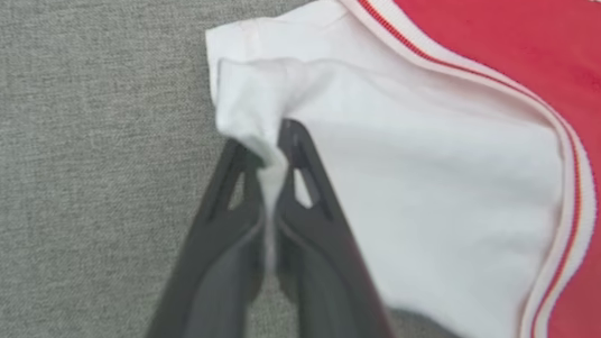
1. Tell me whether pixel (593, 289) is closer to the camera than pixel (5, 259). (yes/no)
no
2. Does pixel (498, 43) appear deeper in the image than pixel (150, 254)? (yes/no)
yes
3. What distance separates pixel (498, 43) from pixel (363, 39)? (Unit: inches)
2.0 inches
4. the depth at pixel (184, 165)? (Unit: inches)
6.8 inches
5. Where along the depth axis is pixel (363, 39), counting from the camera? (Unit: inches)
7.3 inches
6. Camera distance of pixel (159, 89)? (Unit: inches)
6.8 inches
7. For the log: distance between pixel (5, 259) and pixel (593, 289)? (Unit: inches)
7.4 inches
